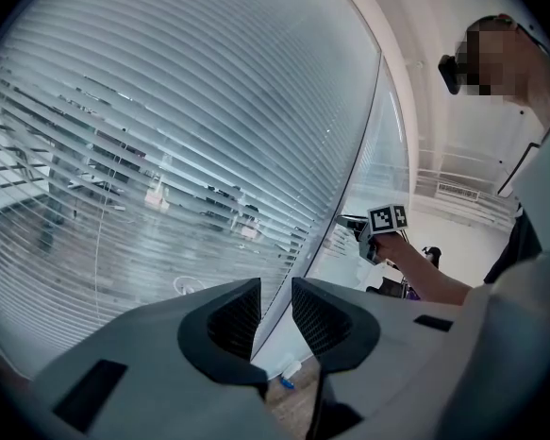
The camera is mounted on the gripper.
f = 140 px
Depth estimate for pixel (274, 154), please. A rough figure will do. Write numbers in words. Two hundred eighty-two millimetres
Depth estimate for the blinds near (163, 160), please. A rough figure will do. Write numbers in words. One hundred seventy-seven millimetres
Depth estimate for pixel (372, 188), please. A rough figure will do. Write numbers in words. Six hundred thirty-three millimetres
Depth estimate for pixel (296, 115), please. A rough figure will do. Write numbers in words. Two hundred seventy-eight millimetres
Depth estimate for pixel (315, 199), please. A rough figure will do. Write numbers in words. Four hundred three millimetres
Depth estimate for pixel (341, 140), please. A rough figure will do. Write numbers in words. Three hundred ninety-one millimetres
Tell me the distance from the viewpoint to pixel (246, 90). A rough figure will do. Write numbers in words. Two hundred two millimetres
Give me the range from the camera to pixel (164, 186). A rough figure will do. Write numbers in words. One hundred ninety-one millimetres
